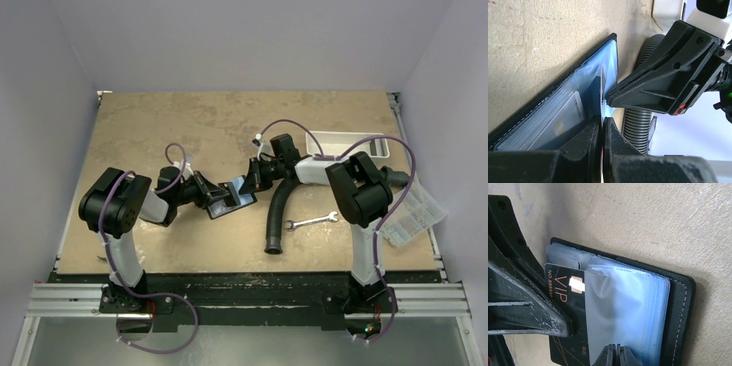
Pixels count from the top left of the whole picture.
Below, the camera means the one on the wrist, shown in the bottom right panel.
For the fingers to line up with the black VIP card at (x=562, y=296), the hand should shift 3.8 centimeters to the left.
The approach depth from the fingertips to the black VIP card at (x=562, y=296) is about 4.0 centimeters.
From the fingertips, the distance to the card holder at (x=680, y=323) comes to 4.9 centimeters.
